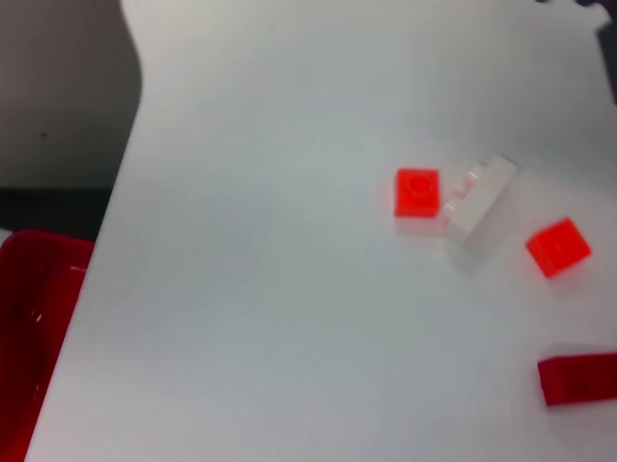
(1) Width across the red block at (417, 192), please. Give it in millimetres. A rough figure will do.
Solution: 16 millimeters
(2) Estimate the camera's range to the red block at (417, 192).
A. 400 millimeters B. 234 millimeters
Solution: B. 234 millimeters
